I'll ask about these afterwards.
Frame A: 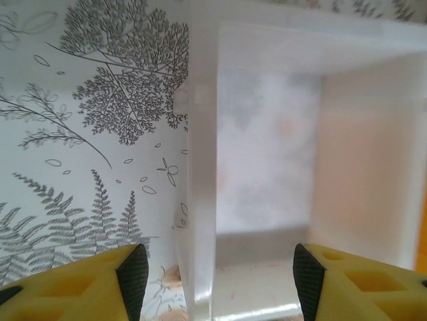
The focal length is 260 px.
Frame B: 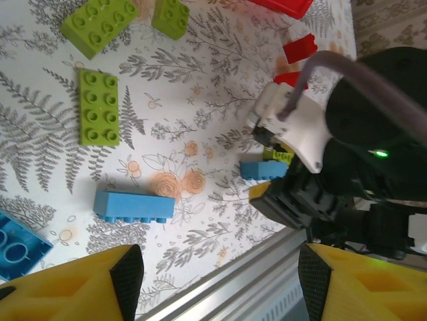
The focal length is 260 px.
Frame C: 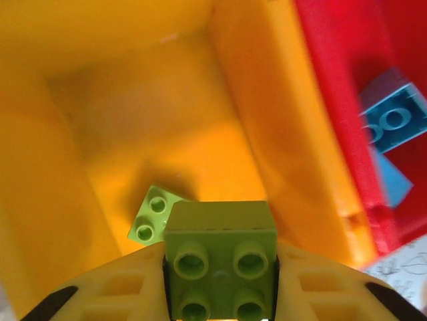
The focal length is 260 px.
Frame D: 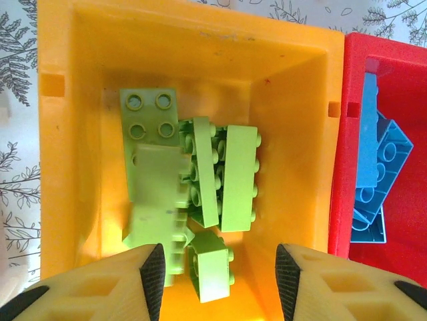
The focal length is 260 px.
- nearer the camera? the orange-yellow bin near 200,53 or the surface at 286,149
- The orange-yellow bin near 200,53
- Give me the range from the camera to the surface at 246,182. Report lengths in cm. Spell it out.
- Sixteen centimetres
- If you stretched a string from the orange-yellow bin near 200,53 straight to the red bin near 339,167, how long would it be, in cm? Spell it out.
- Eight centimetres
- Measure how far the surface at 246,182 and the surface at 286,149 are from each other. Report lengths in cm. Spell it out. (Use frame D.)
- Three centimetres
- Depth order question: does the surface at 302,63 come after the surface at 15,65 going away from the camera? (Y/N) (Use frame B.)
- Y
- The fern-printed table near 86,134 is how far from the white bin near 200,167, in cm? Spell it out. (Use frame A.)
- Ten centimetres
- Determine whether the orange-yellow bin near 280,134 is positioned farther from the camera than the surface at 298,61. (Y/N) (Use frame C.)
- Y
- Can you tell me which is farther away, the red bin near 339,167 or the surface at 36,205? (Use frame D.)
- The surface at 36,205
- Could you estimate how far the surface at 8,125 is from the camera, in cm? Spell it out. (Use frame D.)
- Fourteen centimetres
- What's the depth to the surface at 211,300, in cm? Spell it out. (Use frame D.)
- Fifteen centimetres
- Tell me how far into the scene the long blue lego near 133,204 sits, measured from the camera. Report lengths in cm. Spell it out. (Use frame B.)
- Twenty-two centimetres
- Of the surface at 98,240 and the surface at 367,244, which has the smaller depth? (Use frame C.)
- The surface at 367,244
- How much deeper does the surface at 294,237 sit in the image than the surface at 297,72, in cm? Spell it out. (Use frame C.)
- Five centimetres
